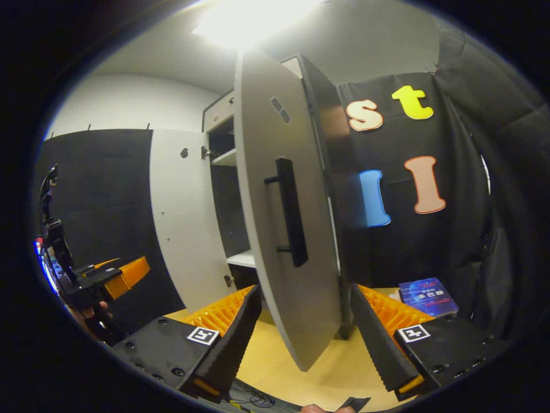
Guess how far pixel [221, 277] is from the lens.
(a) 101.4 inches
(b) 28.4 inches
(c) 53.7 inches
b
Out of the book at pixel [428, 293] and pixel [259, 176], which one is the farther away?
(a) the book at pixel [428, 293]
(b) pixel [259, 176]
a
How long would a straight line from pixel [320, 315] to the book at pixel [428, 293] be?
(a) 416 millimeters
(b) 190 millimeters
a
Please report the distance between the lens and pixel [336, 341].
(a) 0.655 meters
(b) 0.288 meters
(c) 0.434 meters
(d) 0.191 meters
c
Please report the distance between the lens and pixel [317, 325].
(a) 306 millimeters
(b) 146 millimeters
a
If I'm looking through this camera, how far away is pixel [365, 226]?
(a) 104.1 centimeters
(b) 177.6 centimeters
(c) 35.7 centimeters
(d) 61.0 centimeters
d
